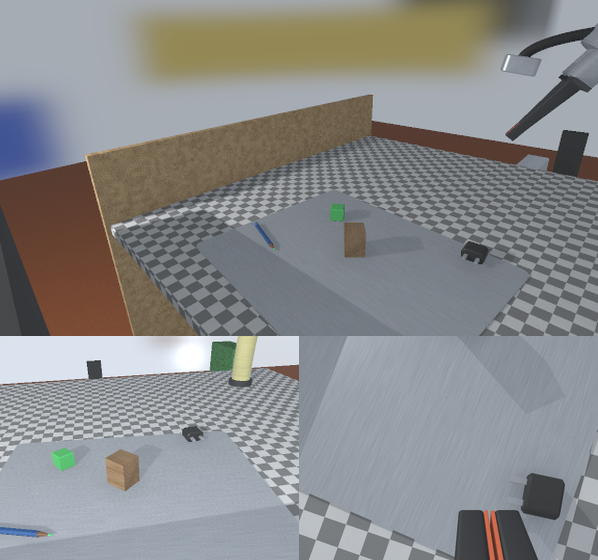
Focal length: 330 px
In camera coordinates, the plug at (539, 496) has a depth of 0.327 m.
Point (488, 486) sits 0.357 m from the camera.
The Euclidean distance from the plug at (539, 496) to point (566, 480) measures 0.046 m.
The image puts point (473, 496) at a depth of 0.356 m.
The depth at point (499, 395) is 0.373 m.
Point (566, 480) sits 0.353 m from the camera.
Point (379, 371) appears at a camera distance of 0.387 m.
